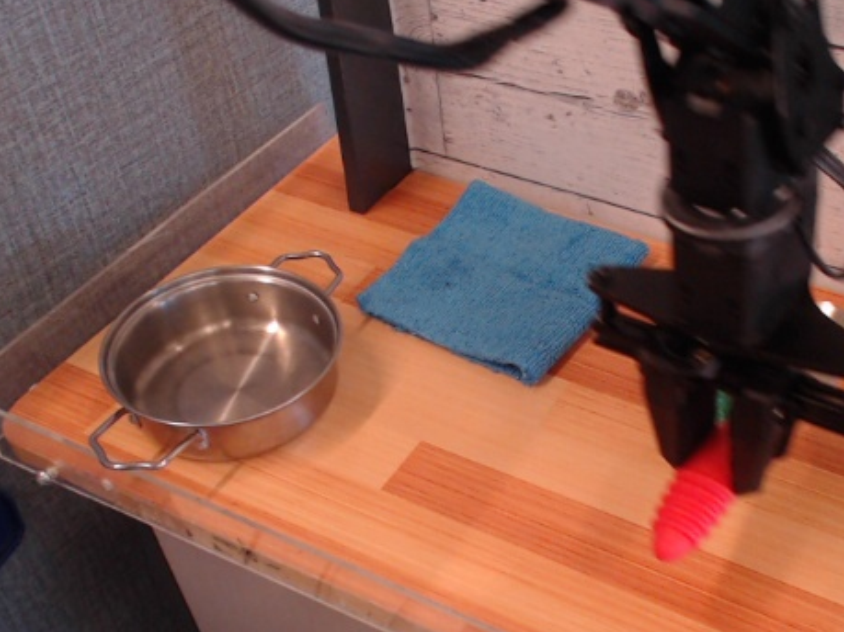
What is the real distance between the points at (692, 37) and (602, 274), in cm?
8.8
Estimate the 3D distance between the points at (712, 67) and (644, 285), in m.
0.082
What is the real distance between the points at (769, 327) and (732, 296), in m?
0.022
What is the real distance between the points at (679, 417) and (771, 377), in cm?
4.1
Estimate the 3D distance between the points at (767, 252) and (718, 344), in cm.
3.4
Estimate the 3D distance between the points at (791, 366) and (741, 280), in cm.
3.9
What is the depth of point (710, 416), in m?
0.405
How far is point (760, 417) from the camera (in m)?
0.354
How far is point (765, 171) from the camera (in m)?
0.308
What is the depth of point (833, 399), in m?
0.348
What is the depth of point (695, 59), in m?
0.322
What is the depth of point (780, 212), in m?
0.315
